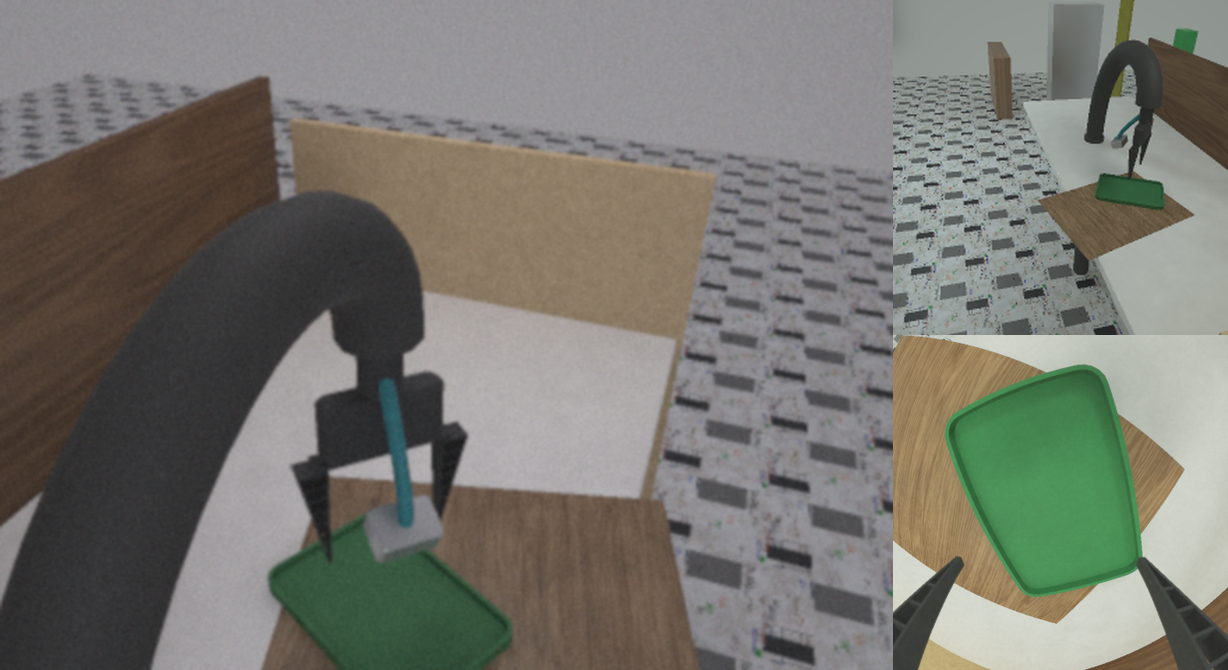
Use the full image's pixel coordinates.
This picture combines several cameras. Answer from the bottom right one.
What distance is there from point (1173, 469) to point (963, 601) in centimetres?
36.4

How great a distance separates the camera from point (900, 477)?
16.1 centimetres

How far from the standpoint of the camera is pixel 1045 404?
137mm

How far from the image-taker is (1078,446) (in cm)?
15.1

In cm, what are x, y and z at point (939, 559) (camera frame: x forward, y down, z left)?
(20.4, 8.1, 17.5)

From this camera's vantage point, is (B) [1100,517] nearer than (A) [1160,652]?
Yes

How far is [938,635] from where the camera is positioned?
0.32m

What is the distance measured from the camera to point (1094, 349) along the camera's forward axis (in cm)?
11.9

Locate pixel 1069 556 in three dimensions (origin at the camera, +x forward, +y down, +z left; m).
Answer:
(0.193, 0.061, -0.010)

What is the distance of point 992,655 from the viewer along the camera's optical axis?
0.34 meters

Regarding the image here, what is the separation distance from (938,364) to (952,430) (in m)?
0.09

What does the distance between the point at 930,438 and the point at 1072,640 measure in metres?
0.41

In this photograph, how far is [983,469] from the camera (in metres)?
0.16

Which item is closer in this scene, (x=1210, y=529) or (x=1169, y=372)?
(x=1169, y=372)

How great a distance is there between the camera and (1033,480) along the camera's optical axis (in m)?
0.16

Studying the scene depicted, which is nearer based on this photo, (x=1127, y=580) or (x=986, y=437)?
(x=986, y=437)

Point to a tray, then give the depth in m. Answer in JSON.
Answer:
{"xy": [1050, 480], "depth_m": 0.162}

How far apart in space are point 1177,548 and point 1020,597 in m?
0.23
